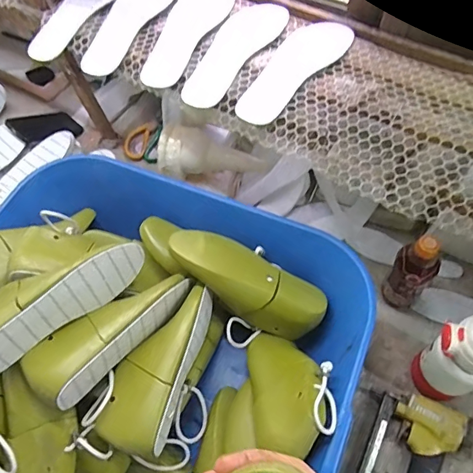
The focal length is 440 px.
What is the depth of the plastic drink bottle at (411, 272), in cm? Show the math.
Edges: (437, 240), (385, 302)
Actual size ≈ 12.7 cm
Apparent size = √((437 - 385)² + (302 - 240)²) = 81 px
Distance from the camera = focal length · actual size / apparent size = 440 · 12.7 / 81 = 69.0 cm
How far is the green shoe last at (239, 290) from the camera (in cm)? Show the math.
Edges: (169, 237), (319, 324)
Actual size ≈ 25.8 cm
Apparent size = √((319 - 169)² + (324 - 237)²) = 173 px
Distance from the camera = focal length · actual size / apparent size = 440 · 25.8 / 173 = 65.6 cm
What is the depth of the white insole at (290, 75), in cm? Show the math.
Edges: (239, 117), (339, 23)
Actual size ≈ 19.0 cm
Apparent size = √((339 - 239)² + (117 - 23)²) = 137 px
Distance from the camera = focal length · actual size / apparent size = 440 · 19.0 / 137 = 61.0 cm
